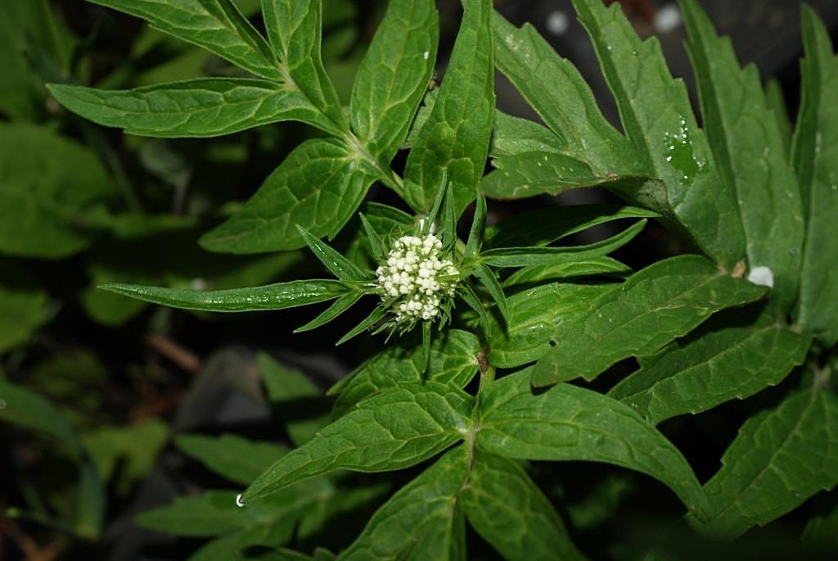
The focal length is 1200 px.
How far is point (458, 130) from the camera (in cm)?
27.2
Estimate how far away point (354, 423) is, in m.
0.262
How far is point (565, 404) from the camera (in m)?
0.257
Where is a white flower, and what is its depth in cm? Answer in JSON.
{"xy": [416, 278], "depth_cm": 25.9}
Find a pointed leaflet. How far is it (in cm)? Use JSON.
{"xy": [191, 106], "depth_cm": 27.9}
